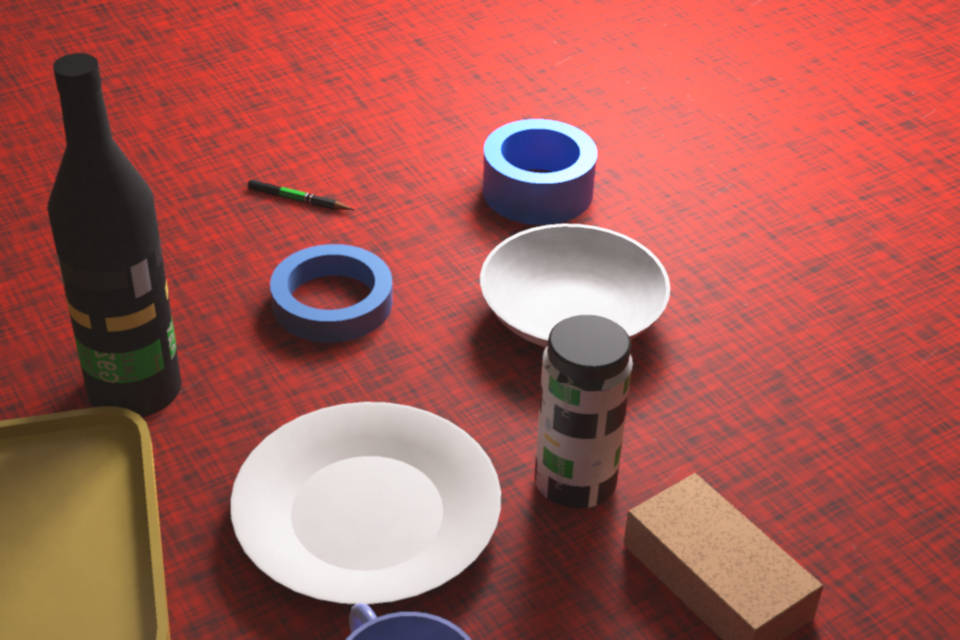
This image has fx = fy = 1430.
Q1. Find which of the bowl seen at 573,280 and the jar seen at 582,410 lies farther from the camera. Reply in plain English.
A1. I think the bowl.

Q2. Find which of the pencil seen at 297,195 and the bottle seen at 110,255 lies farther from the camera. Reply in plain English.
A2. I think the pencil.

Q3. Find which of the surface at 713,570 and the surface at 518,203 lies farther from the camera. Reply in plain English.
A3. I think the surface at 518,203.

